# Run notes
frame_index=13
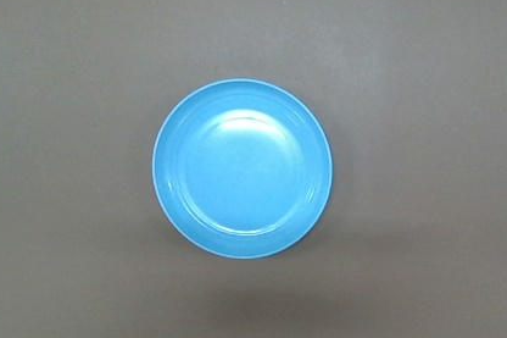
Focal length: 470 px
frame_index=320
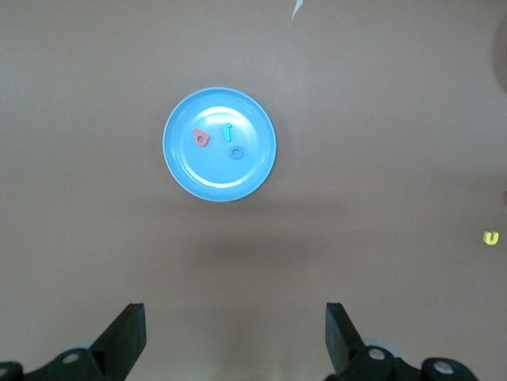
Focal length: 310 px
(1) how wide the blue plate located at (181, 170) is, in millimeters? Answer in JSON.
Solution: {"answer_mm": 199}
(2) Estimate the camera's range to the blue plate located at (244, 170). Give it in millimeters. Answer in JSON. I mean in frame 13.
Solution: {"answer_mm": 534}
